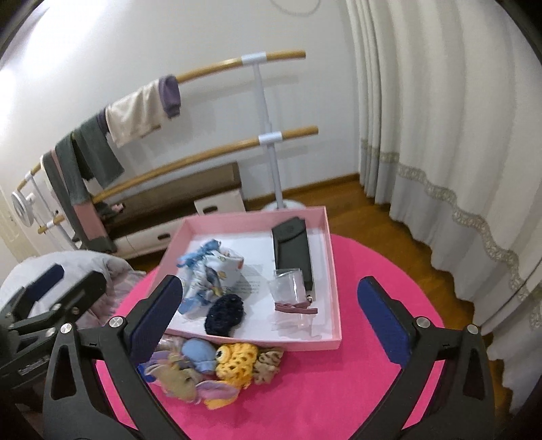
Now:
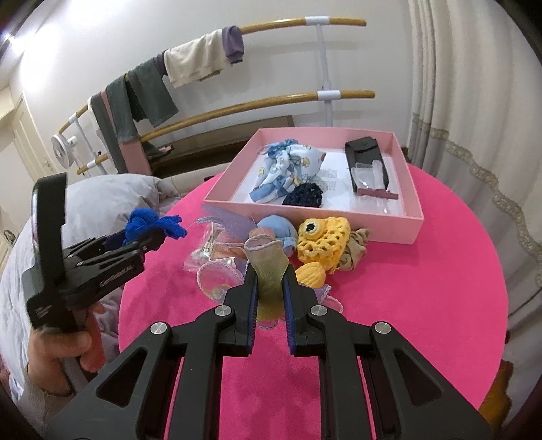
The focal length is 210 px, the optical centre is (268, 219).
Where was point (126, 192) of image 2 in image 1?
[79, 276]
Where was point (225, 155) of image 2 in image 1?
[176, 212]
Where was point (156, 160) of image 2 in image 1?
[110, 221]
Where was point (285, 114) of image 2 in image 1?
[230, 161]
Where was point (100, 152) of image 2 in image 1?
[57, 212]
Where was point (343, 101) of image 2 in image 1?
[286, 142]
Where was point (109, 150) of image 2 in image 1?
[64, 211]
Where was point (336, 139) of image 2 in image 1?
[262, 223]
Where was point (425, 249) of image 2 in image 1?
[351, 351]
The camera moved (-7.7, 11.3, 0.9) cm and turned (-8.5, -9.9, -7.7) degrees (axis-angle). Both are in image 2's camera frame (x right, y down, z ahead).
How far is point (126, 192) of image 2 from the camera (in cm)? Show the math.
Match in image 1: (79, 276)
Lens distortion: too large to triangulate
Estimated depth ≈ 52.6 cm
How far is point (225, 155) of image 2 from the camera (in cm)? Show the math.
Match in image 1: (176, 212)
Lens distortion: too large to triangulate
Estimated depth ≈ 132.8 cm
